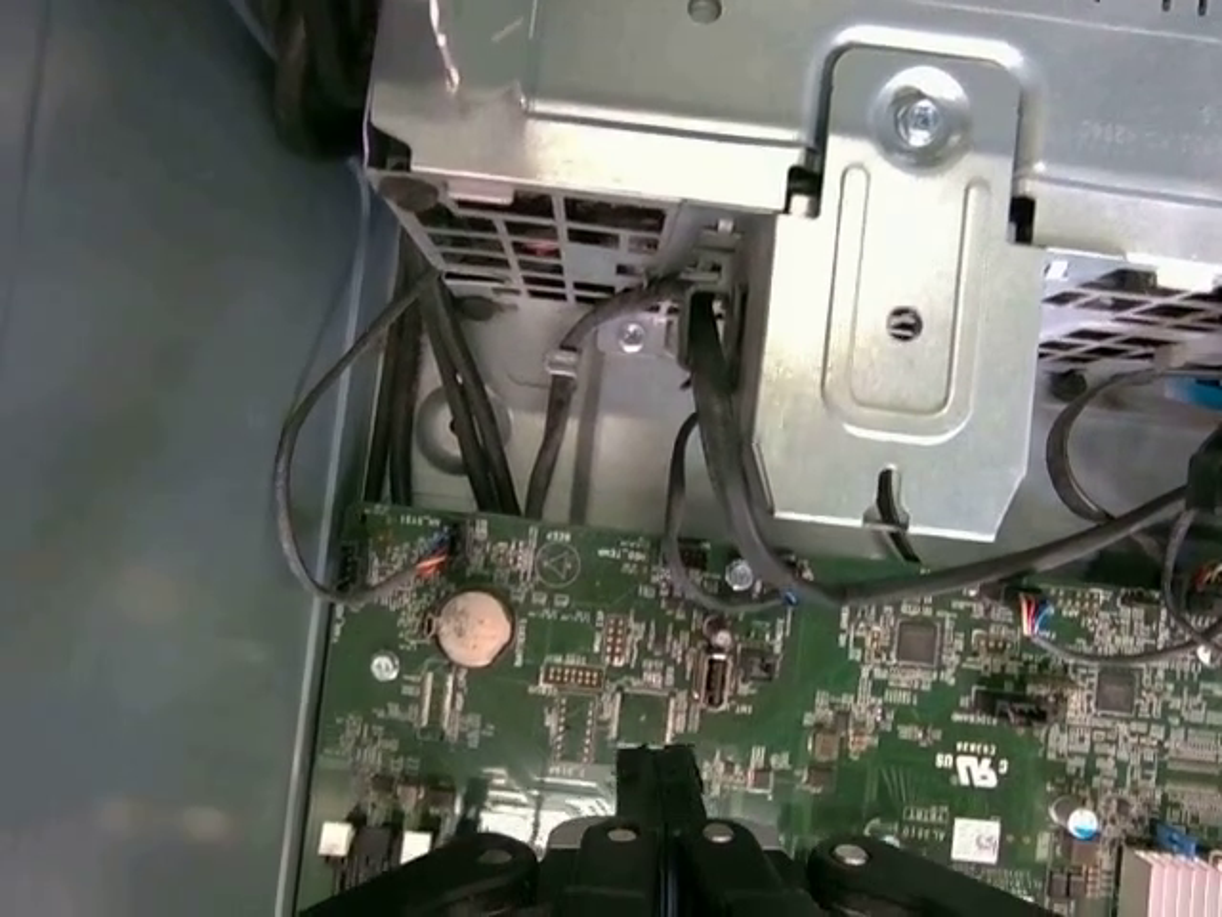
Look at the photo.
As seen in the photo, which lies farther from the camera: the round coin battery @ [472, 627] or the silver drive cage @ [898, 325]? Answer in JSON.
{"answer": "round coin battery"}
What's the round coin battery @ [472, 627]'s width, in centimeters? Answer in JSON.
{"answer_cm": 2.0}
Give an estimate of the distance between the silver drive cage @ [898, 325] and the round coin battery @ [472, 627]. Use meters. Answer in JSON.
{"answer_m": 0.131}
